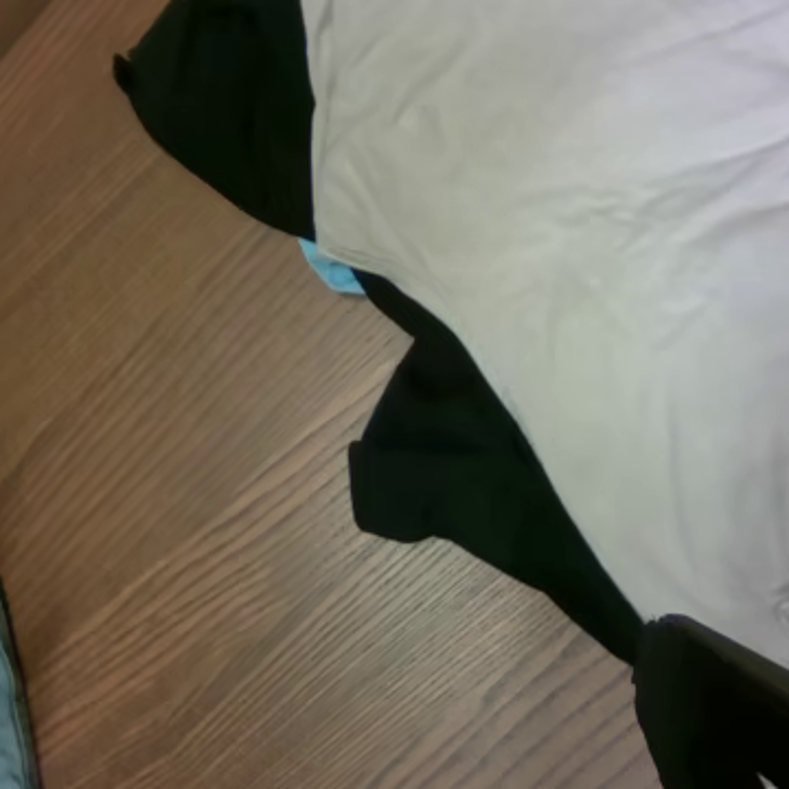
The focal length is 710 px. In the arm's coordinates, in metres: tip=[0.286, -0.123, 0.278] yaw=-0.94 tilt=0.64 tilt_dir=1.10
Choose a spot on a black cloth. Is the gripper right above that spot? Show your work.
Black cloth: at (448, 481)
Going straight down, the gripper lands at: (480, 531)
Error right in the picture ≈ -0.014 m
Error up in the picture ≈ 0.025 m
Picture right, in the arm's axes = (cos(yaw), sin(yaw)) = (cos(-0.94), sin(-0.94)) = (0.590, -0.808)
Picture up, in the arm's axes = (-sin(yaw), cos(yaw)) = (0.808, 0.590)
Move = error right × picture right + error up × picture up = -0.014 × (0.590, -0.808) + 0.025 × (0.808, 0.590) = (0.012, 0.026) m
Goal = tip + move = (0.286, -0.123) + (0.012, 0.026) = (0.298, -0.097) m
Length of the move = √(0.012² + 0.026²) = 0.029 m
Lined up (within 0.02 m)? 0.029 ≥ 0.02, so no
